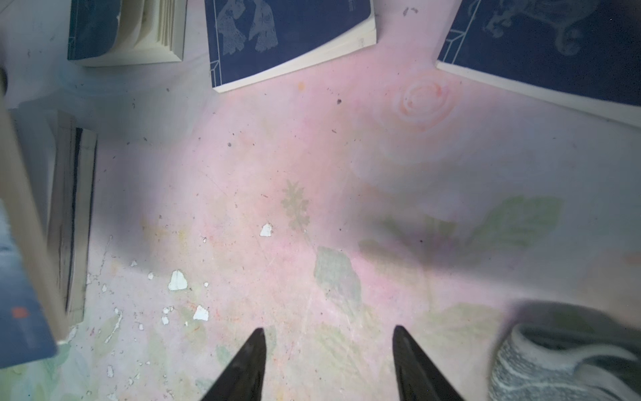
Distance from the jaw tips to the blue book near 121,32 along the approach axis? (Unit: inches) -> 6.8 inches
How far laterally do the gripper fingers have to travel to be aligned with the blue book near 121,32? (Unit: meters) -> left: 0.178 meters
